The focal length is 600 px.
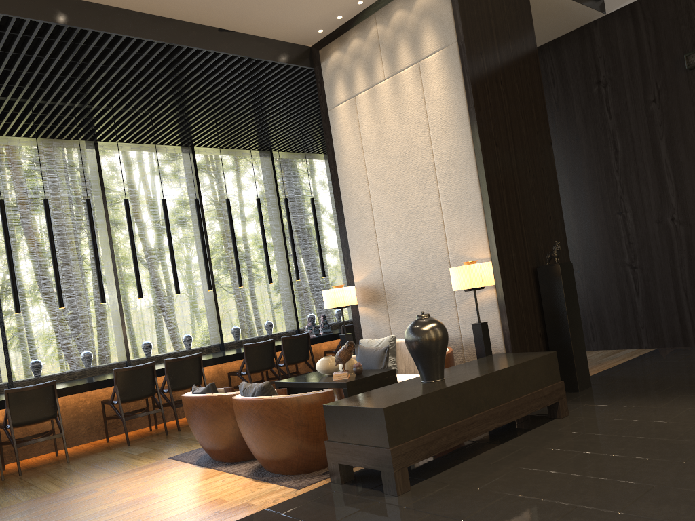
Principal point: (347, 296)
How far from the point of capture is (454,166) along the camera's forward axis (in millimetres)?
5725

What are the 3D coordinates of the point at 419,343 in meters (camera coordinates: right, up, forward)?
(0.50, -0.33, 4.13)

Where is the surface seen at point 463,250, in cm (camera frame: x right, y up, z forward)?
(111, 44, 576)

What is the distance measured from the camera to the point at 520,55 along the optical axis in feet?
19.8

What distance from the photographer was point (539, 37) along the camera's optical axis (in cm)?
786

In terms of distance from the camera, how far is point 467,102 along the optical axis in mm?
5533

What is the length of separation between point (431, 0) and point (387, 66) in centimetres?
77

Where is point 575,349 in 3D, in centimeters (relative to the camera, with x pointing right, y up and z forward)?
(212, -50, 559)

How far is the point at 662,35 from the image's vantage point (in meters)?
6.99

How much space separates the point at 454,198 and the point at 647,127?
10.4ft

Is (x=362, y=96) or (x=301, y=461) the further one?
(x=362, y=96)

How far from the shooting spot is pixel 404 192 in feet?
20.5

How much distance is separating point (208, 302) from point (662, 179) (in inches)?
261

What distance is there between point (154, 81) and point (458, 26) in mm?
3481

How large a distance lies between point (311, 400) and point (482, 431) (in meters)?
1.18

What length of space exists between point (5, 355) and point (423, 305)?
526 centimetres

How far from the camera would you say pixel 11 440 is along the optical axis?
18.9 ft

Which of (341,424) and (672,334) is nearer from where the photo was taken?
(341,424)

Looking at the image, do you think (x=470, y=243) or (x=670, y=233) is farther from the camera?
(x=670, y=233)

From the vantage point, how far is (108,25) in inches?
217

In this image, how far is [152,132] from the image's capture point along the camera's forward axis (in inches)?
341

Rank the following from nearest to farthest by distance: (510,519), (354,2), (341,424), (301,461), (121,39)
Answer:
(510,519)
(341,424)
(301,461)
(121,39)
(354,2)

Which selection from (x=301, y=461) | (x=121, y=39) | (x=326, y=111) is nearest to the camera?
(x=301, y=461)
